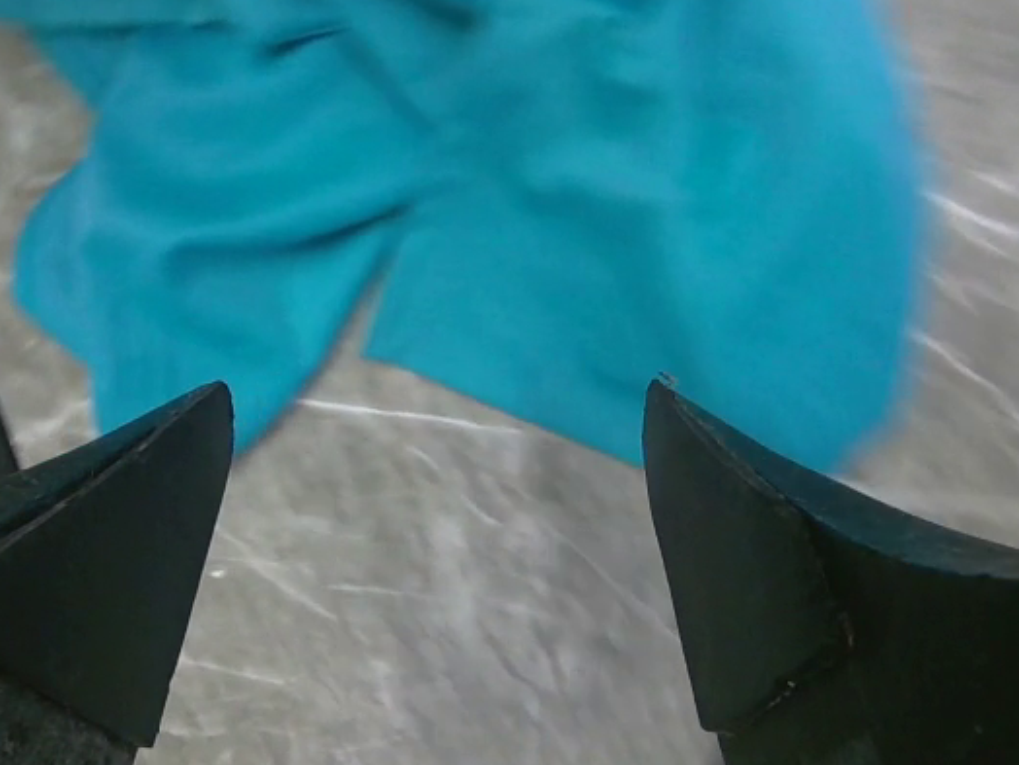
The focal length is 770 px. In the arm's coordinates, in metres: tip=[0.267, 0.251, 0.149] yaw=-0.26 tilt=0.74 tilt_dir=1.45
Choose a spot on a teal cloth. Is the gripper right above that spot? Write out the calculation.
Teal cloth: pixel (568, 98)
Going straight down, the gripper lands at: (494, 308)
Offset right in the image ≈ 0.025 m
Offset up in the image ≈ 0.068 m
Image right, in the arm's axes = (cos(yaw), sin(yaw)) = (cos(-0.26), sin(-0.26)) = (0.966, -0.257)
Image up, in the arm's axes = (-sin(yaw), cos(yaw)) = (0.257, 0.966)
Move = offset right × image right + offset up × image up = 0.025 × (0.966, -0.257) + 0.068 × (0.257, 0.966) = (0.042, 0.059) m
Target = tip + move = (0.267, 0.251) + (0.042, 0.059) = (0.309, 0.310) m
Distance to move = √(0.042² + 0.059²) = 0.072 m
Lined up (within 0.02 m)? 0.072 ≥ 0.02, so no
